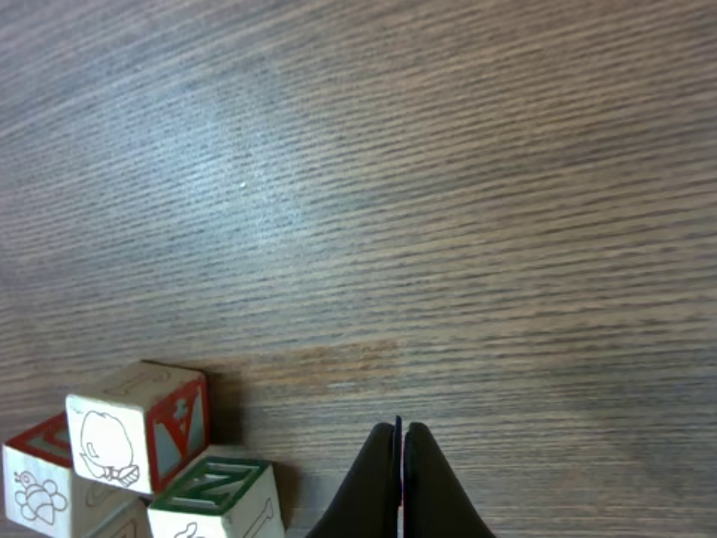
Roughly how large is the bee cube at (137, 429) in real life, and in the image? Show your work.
Physical span ~ 4.3 cm
Edges: (134, 363), (141, 492)
Span in the image = sqrt((141 - 134)**2 + (492 - 363)**2) = 129 px
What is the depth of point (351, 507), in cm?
6.2
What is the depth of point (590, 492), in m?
0.143
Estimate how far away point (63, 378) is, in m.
0.190
